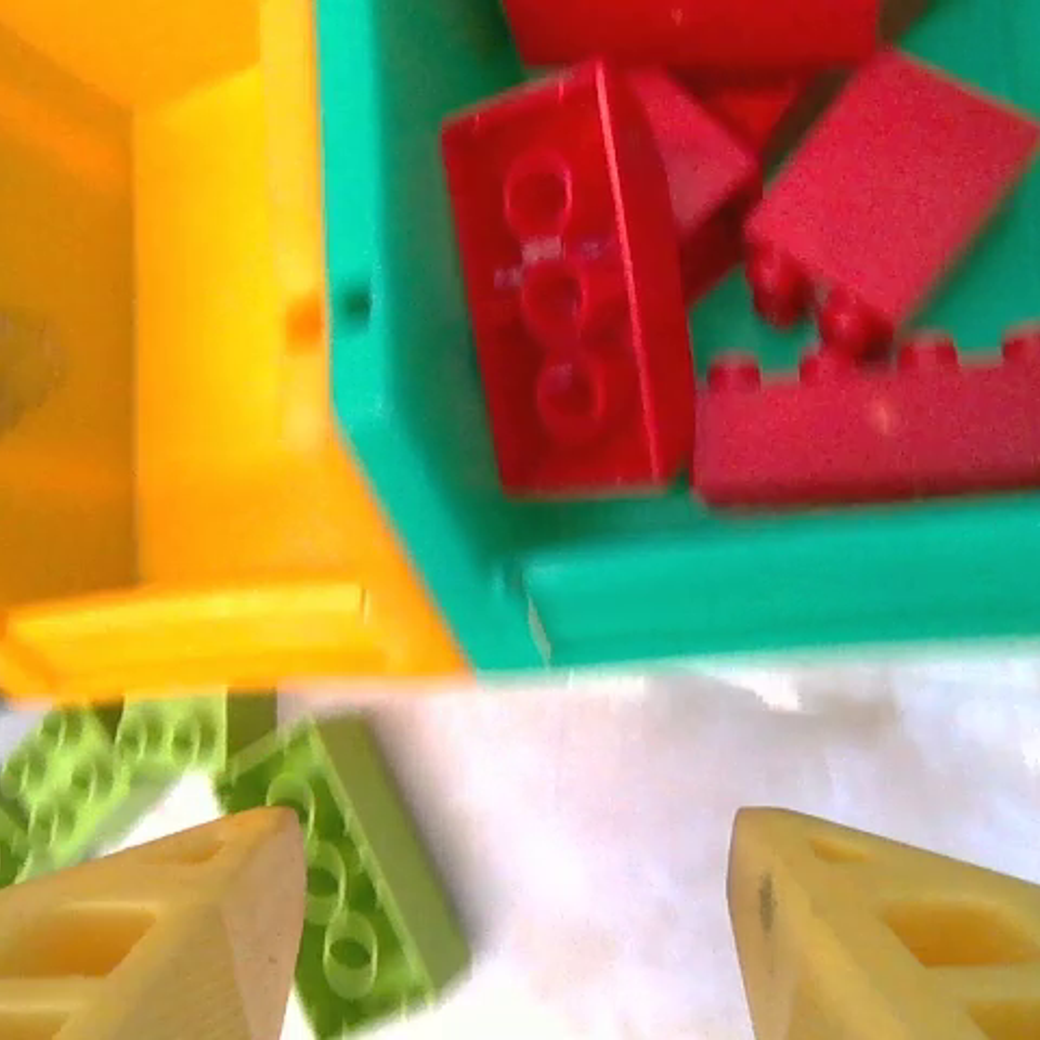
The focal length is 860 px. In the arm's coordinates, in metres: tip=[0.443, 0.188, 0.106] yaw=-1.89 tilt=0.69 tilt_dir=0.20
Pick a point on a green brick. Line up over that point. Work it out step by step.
Green brick: pixel (384, 943)
Going straight down, the gripper lands at: (683, 753)
Gap right in the image ≈ -0.060 m
Gap up in the image ≈ -0.040 m
Image right, in the arm's axes = (cos(yaw), sin(yaw)) = (cos(-1.89), sin(-1.89)) = (-0.314, -0.949)
Image up, in the arm's axes = (-sin(yaw), cos(yaw)) = (0.949, -0.314)
Move = gap right · image right + gap up · image up = -0.060 · (-0.314, -0.949) + (-0.040) · (0.949, -0.314) = (-0.019, 0.069) m
Target = tip + move = (0.443, 0.188) + (-0.019, 0.069) = (0.424, 0.257) m
Length of the move = √((-0.019)² + 0.069²) = 0.072 m
Lined up to begin with (within 0.02 m)? 0.072 ≥ 0.02, so no
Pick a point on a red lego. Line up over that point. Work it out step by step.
Red lego: pixel (837, 434)
Going straight down, the gripper lands at: (683, 753)
Gap right in the image ≈ 0.035 m
Gap up in the image ≈ 0.057 m
Image right, in the arm's axes = (cos(yaw), sin(yaw)) = (cos(-1.89), sin(-1.89)) = (-0.314, -0.949)
Image up, in the arm's axes = (-sin(yaw), cos(yaw)) = (0.949, -0.314)
Move = gap right · image right + gap up · image up = 0.035 · (-0.314, -0.949) + 0.057 · (0.949, -0.314) = (0.043, -0.051) m
Target = tip + move = (0.443, 0.188) + (0.043, -0.051) = (0.486, 0.137) m
Length of the move = √(0.043² + (-0.051)²) = 0.067 m
Lined up to begin with (within 0.02 m)? 0.067 ≥ 0.02, so no
